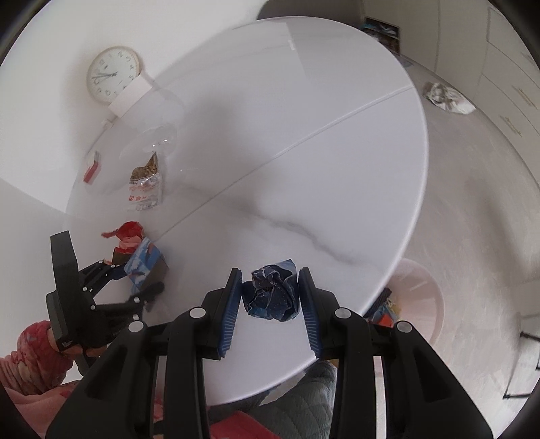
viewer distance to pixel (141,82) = 54.3 centimeters
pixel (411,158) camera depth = 19.0 centimeters
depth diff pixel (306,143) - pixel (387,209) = 5.8 centimeters
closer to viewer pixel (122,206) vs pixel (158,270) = pixel (158,270)
